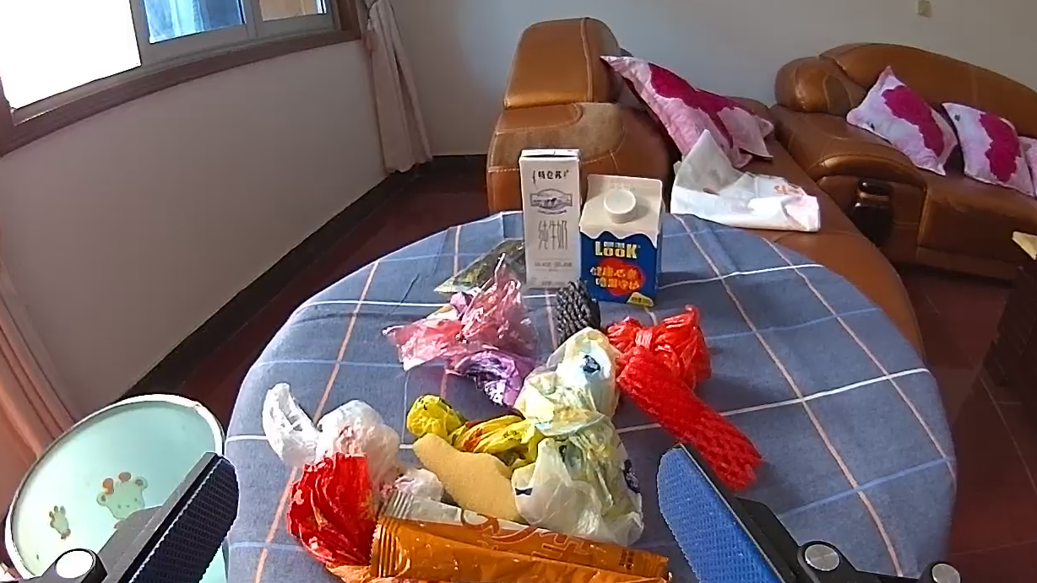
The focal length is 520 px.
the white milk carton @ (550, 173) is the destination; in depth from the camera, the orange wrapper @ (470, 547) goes farther
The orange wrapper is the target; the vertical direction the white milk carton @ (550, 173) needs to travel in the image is down.
